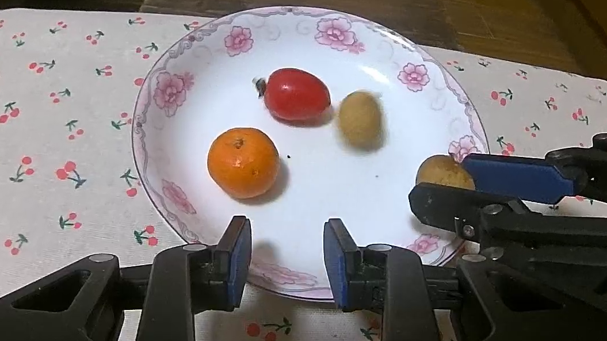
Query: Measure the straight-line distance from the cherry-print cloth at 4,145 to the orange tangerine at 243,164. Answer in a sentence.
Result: The distance separating the cherry-print cloth at 4,145 and the orange tangerine at 243,164 is roughly 14.6 centimeters.
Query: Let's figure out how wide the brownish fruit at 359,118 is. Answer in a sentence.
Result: The width across the brownish fruit at 359,118 works out to 2.5 centimeters.
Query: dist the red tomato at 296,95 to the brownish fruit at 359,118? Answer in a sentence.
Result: In the real scene, the red tomato at 296,95 and the brownish fruit at 359,118 are separated by 3.6 centimeters, point to point.
